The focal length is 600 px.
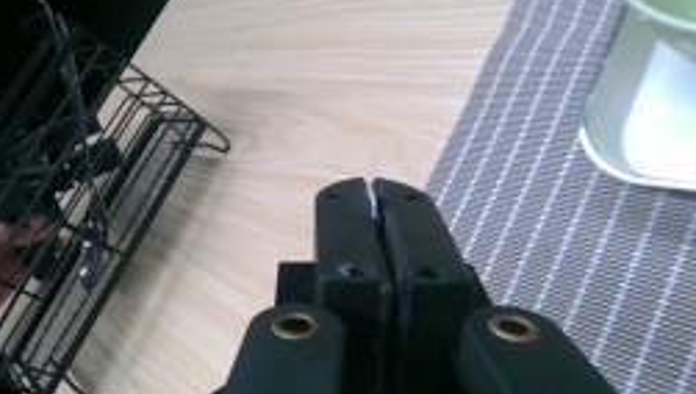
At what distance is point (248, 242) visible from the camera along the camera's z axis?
351 millimetres

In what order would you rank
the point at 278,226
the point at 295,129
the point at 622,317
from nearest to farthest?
the point at 622,317
the point at 278,226
the point at 295,129

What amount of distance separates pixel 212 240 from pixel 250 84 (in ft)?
0.435

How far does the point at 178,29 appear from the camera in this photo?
0.611 m

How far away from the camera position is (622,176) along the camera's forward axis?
8.18 inches

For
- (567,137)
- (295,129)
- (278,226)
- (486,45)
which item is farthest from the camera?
(295,129)

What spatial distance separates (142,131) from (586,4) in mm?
319

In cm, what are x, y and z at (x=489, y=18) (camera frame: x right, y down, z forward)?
(7.2, -9.2, 31.4)

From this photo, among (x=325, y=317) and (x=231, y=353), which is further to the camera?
(x=231, y=353)

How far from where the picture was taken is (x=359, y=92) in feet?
1.163

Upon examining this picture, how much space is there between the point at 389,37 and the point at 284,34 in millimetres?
121

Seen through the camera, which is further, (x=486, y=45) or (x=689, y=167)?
(x=486, y=45)

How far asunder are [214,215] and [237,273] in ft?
0.197

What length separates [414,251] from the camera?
3.41 inches

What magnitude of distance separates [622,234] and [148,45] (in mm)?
569

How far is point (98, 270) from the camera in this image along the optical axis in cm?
40.0

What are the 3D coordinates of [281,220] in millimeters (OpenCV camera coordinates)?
(-39, 13, 343)

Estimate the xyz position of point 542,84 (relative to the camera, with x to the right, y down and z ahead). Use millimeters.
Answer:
(84, -49, 269)

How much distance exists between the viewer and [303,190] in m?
0.343

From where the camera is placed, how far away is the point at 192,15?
23.92 inches

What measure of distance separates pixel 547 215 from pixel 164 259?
0.264 metres

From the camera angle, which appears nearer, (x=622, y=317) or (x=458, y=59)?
(x=622, y=317)

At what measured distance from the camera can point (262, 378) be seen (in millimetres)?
63
